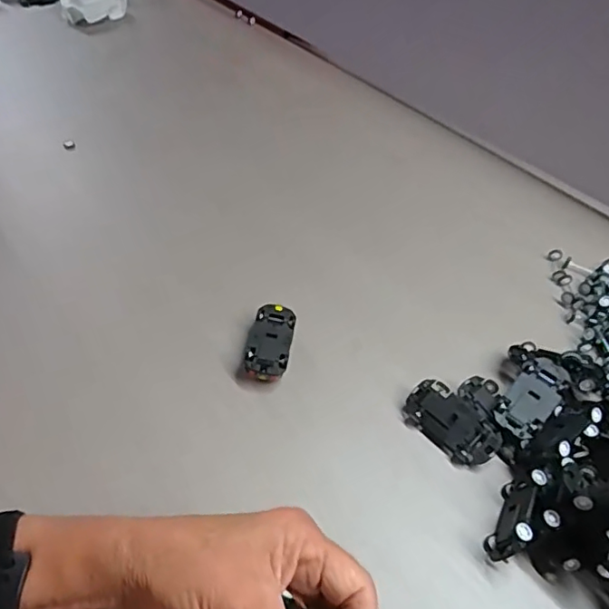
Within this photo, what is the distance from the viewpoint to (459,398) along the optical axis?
1.246ft

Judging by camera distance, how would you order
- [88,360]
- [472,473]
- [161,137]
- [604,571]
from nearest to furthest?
[604,571]
[472,473]
[88,360]
[161,137]

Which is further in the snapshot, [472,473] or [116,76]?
[116,76]

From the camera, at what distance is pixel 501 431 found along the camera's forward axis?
14.38 inches

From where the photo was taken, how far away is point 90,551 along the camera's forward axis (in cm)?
23.6

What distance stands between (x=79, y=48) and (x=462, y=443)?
2.132ft

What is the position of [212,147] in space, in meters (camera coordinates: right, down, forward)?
(-0.111, -0.186, 0.668)

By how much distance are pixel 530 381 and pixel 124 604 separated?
0.291 meters

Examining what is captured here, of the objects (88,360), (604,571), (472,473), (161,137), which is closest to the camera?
(604,571)

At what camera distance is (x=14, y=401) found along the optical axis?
1.418 ft

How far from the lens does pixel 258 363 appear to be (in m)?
0.380

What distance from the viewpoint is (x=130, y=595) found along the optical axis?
0.769ft

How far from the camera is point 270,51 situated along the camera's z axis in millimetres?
730

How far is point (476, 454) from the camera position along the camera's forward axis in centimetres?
36.2

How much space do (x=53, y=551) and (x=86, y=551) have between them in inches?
0.65

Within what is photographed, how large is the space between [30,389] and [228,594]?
30.1cm

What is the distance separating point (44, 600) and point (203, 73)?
625 millimetres

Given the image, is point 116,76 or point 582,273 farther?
point 116,76

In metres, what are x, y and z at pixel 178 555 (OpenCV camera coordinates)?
(-0.054, 0.108, 0.227)

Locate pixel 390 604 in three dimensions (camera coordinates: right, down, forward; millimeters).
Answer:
(48, 170, 306)

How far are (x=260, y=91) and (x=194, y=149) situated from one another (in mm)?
112

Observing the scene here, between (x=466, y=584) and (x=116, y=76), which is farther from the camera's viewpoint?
(x=116, y=76)

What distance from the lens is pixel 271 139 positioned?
698mm
